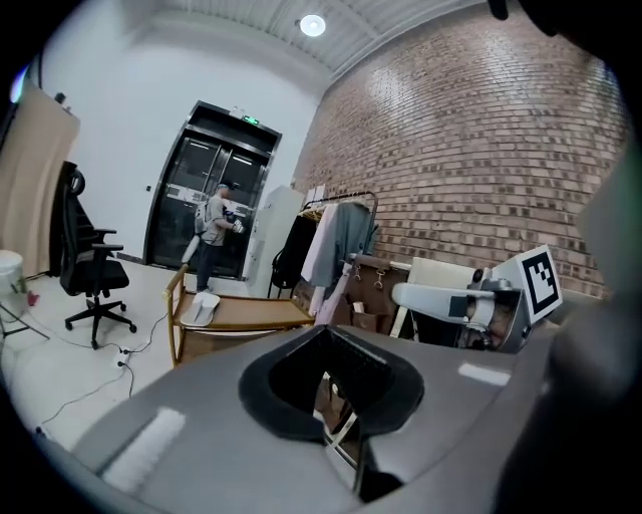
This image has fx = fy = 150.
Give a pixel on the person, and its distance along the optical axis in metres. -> 213,230, 1.73 m
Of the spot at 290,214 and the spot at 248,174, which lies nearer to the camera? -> The spot at 290,214.
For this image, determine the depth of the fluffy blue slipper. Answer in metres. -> Not in the image.
